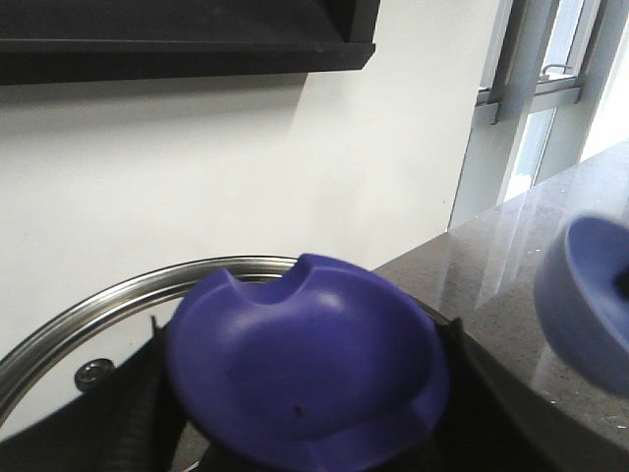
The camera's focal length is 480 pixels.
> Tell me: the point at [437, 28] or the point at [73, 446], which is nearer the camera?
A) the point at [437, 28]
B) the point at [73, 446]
B
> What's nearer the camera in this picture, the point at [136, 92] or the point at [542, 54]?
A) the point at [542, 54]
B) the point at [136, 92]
B
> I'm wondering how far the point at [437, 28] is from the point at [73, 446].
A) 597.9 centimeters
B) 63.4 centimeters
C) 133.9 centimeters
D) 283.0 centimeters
B
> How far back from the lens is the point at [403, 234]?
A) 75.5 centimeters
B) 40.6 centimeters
A
